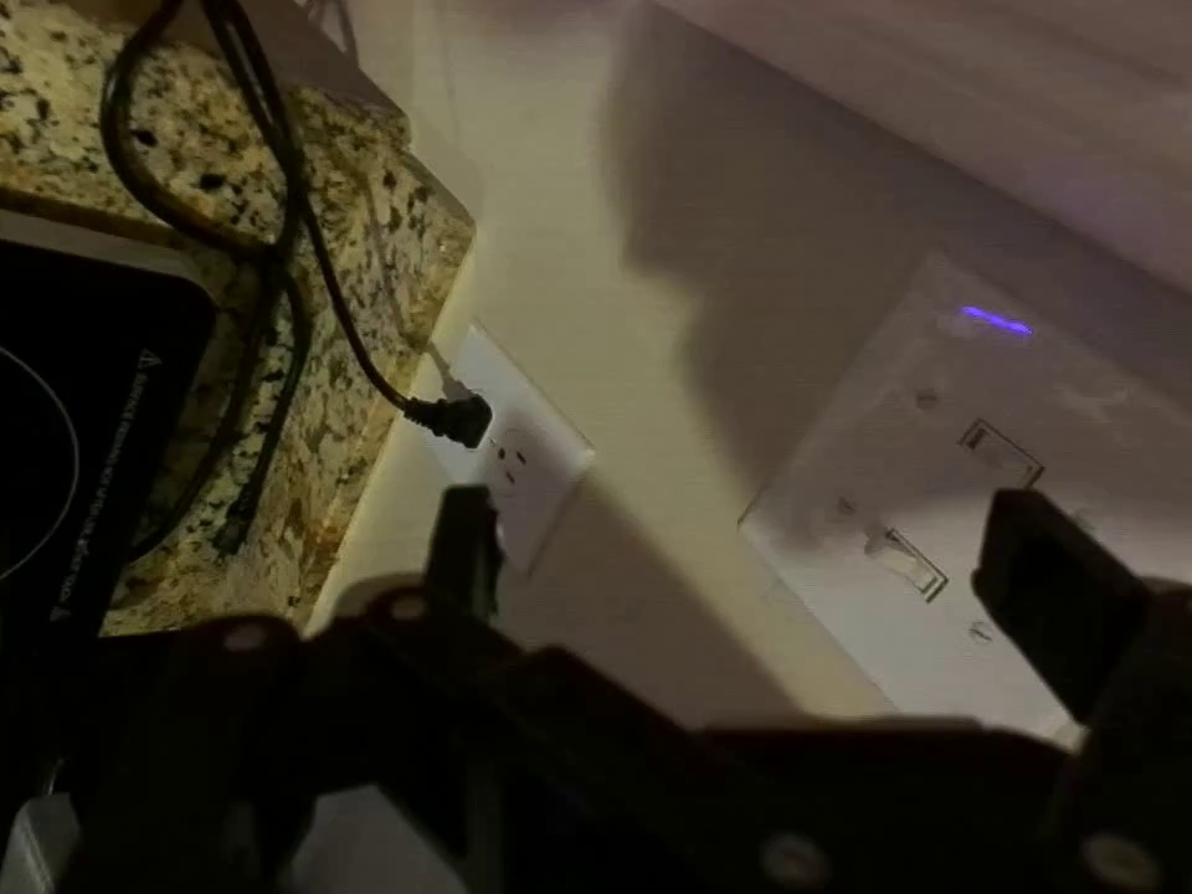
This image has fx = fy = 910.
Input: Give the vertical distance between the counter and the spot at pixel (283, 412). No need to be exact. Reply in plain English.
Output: Its height is 0 centimeters.
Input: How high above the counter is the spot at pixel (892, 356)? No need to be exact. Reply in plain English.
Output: It's 36 centimeters up.
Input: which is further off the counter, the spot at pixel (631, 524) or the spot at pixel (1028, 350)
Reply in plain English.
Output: The spot at pixel (1028, 350) is higher.
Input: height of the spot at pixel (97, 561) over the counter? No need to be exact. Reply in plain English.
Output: It's 6 centimeters up.
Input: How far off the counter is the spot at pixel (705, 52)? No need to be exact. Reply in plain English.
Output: Its height is 21 centimeters.
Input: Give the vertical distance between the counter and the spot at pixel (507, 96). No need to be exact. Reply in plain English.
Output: It's 8 centimeters up.
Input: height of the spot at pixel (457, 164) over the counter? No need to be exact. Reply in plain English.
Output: Its height is 6 centimeters.
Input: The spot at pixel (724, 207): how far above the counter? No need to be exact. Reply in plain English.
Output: Its height is 26 centimeters.
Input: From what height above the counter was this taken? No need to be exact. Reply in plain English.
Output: It's 52 centimeters up.
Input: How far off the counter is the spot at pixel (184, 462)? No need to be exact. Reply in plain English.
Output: It's 0 centimeters up.
